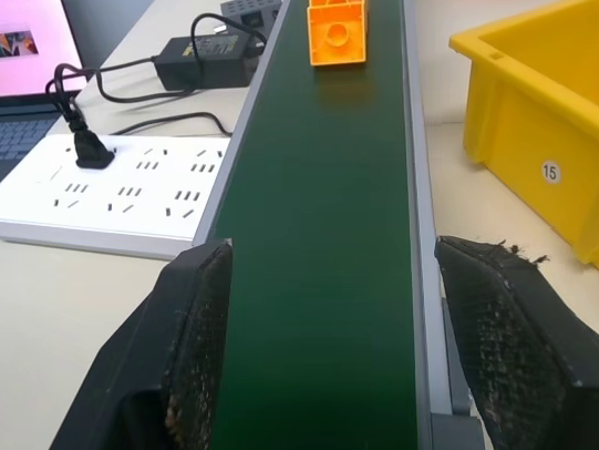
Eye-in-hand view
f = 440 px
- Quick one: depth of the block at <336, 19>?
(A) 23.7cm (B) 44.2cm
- A
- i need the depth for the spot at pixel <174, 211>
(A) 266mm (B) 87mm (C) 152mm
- A
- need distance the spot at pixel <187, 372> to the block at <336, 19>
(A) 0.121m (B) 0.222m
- B
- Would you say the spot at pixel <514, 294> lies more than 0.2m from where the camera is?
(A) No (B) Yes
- A
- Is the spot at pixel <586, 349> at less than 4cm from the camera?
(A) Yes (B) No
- B
